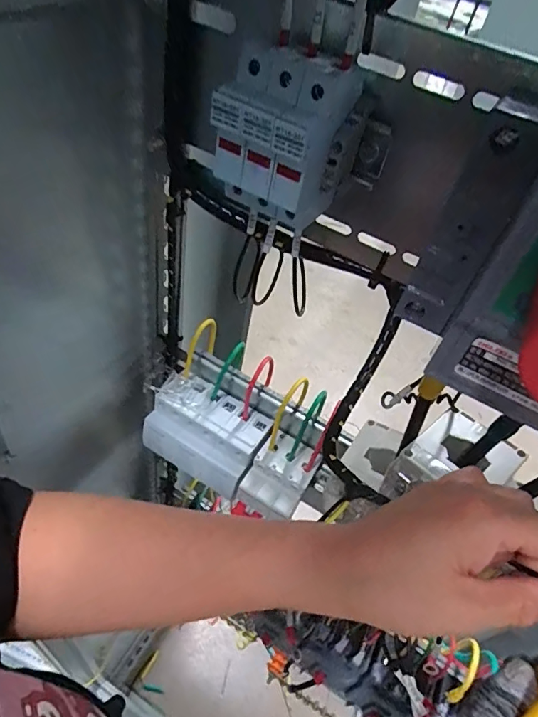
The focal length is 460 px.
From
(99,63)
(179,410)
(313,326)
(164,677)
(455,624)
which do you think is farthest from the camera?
(313,326)

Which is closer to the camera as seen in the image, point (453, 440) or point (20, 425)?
point (453, 440)

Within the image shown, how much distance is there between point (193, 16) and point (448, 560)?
0.315 metres

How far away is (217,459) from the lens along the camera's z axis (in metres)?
0.431

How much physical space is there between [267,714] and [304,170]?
127.3cm

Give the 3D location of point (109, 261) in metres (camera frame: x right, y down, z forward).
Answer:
(-0.141, -0.086, 0.409)

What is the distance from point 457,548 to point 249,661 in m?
1.135

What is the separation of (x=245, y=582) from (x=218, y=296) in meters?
0.375

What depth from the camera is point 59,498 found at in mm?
290

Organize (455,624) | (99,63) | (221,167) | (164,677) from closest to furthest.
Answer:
(455,624)
(221,167)
(99,63)
(164,677)

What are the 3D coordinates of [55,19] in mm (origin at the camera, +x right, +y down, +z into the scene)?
(-112, -178, 241)

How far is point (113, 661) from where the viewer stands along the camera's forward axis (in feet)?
3.644

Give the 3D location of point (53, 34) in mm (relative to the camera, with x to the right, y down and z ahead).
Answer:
(-113, -170, 241)

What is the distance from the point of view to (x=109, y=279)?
41.9cm

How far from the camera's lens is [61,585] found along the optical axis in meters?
0.261

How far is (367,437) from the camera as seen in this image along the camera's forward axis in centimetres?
37.8

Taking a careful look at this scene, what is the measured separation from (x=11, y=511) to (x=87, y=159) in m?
0.240

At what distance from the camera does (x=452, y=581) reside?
0.219m

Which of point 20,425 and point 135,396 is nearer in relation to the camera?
point 20,425

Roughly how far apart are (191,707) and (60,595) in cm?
110.2

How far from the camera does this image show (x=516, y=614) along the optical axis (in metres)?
0.221

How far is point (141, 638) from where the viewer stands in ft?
3.766

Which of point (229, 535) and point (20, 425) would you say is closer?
point (229, 535)
